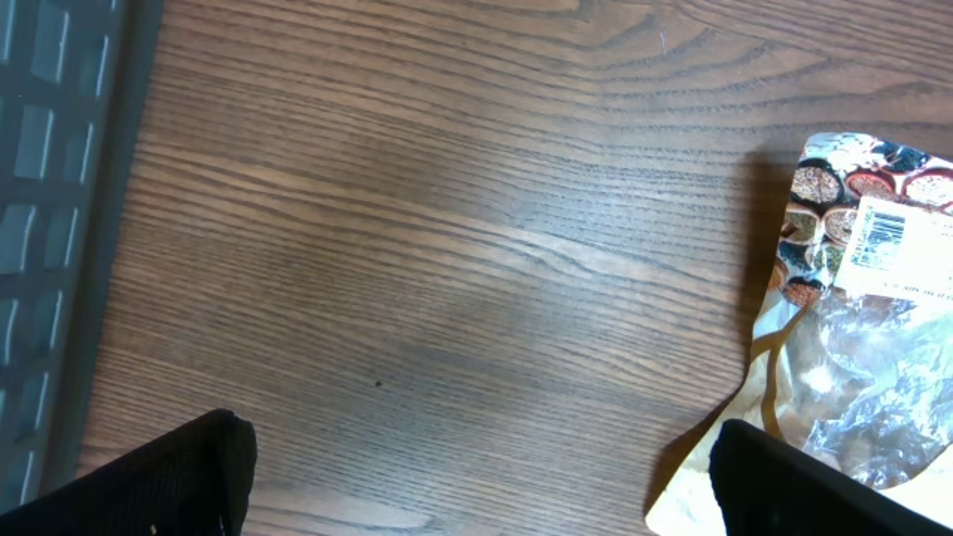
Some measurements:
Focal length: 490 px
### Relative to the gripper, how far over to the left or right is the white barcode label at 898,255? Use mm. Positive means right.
+183

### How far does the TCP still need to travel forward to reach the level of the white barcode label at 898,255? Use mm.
119

